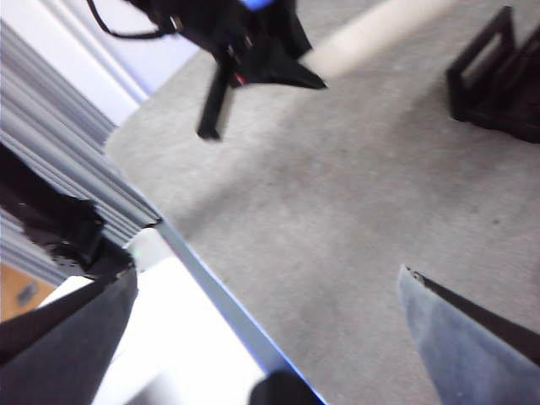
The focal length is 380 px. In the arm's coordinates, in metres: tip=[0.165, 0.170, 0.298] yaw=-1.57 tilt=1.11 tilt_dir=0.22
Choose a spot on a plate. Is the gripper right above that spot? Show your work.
Plate: at (380, 30)
Spot straight below the gripper: below the picture
Offset right in the picture ≈ 0.067 m
Offset up in the picture ≈ 0.267 m
Picture right, in the arm's axes = (cos(yaw), sin(yaw)) = (cos(-1.57), sin(-1.57)) = (0.001, -1.000)
Picture up, in the arm's axes = (-sin(yaw), cos(yaw)) = (1.000, 0.001)
Move = offset right × picture right + offset up × picture up = 0.067 × (0.001, -1.000) + 0.267 × (1.000, 0.001) = (0.267, -0.067) m
New position = tip + move = (0.165, 0.170) + (0.267, -0.067) = (0.432, 0.103) m
Length of the move = √(0.267² + (-0.067)²) = 0.275 m
Lined up (within 0.02 m)? 0.275 ≥ 0.02, so no
